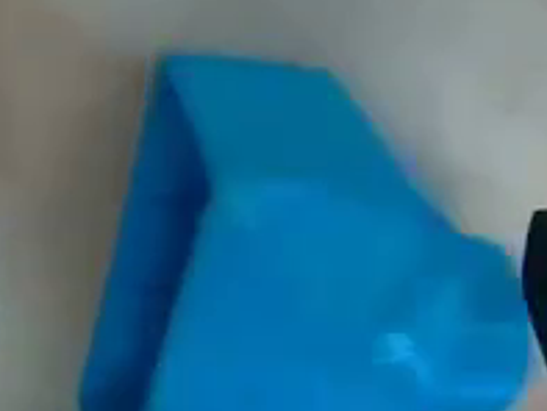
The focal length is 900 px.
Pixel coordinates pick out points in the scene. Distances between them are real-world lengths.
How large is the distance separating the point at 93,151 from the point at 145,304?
25 mm

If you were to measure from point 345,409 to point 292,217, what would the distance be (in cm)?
3.3

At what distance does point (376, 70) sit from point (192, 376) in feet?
0.169

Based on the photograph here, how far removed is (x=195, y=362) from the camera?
4.34 inches

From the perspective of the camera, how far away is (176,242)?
10.7cm

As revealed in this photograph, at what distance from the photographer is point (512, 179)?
0.499 ft

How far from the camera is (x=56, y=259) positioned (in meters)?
0.136

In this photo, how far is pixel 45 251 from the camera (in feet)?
0.442

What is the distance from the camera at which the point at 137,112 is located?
0.411 feet

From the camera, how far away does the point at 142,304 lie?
0.379 ft

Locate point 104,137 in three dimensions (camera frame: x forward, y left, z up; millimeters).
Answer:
(126, 24, 10)

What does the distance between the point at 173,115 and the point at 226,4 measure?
1.8cm

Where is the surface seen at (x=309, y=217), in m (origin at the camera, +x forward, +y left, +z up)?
(0.102, -0.004, -0.001)

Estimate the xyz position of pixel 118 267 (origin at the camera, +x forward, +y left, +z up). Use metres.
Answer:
(0.126, 0.022, -0.009)

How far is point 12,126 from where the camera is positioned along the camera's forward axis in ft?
0.397

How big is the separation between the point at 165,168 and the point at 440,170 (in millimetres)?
52

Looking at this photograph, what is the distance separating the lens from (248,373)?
11.4 centimetres
